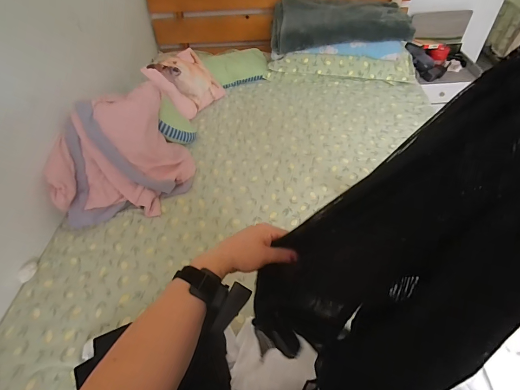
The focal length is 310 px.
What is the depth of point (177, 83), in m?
1.411
